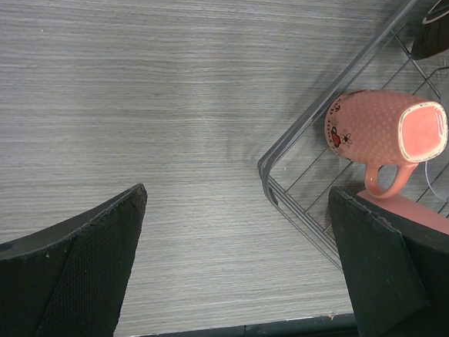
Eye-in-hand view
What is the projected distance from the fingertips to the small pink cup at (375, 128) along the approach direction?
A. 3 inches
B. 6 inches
A.
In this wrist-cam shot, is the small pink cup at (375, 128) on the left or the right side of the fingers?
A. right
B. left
A.
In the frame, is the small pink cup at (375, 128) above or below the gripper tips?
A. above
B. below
A.
